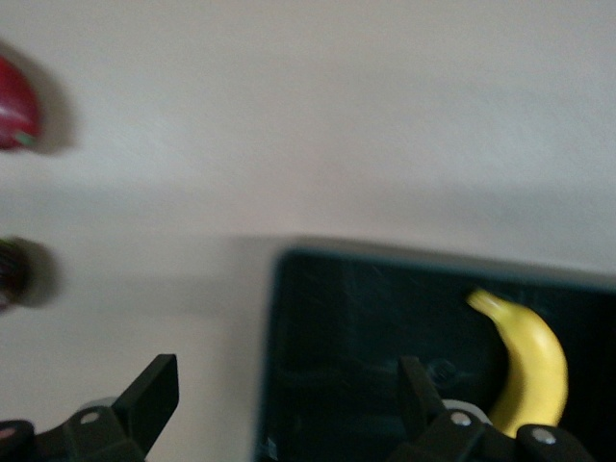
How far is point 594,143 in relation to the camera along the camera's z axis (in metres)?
0.316

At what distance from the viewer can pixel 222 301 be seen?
13.14 inches

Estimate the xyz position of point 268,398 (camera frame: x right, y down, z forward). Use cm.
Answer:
(-4.0, 15.3, 34.8)

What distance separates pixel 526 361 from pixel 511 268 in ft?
0.260

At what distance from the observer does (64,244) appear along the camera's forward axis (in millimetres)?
324

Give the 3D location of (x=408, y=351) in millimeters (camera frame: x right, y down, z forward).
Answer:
(89, 107, 340)

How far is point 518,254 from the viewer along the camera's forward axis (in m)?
0.330

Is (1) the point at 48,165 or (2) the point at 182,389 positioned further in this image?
(2) the point at 182,389

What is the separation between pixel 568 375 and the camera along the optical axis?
0.346 m

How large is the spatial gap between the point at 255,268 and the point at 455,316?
185mm

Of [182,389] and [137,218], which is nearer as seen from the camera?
[137,218]

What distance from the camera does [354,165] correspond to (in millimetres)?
316

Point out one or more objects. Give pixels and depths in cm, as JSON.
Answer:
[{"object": "red fruit", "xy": [15, 115], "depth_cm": 26.7}, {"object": "banana", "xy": [532, 358], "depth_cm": 30.6}, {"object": "box", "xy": [366, 326], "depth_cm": 33.6}, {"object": "maroon fruit", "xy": [10, 273], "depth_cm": 29.2}]

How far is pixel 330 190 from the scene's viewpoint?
0.319 metres

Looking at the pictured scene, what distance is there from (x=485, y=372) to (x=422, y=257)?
0.127 m

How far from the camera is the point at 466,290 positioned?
1.090ft

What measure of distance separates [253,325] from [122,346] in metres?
0.122
